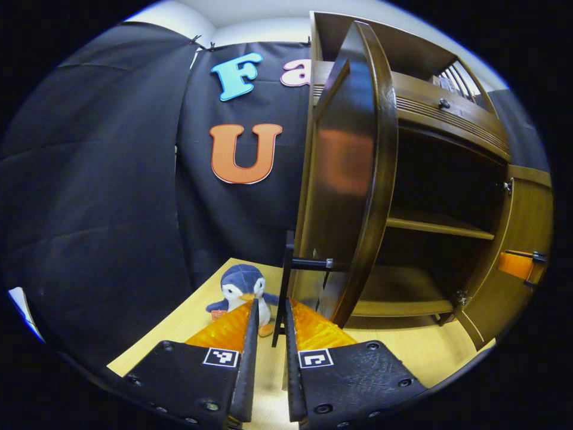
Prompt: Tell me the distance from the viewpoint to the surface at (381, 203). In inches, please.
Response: About 4.4 in

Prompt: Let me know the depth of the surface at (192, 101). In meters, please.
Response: About 0.622 m

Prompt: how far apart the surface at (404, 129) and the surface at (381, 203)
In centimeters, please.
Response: About 29.0 cm

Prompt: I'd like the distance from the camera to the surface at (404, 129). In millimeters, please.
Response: About 276 mm

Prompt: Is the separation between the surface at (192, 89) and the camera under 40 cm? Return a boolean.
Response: False

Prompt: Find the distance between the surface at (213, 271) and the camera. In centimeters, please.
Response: About 90.1 cm

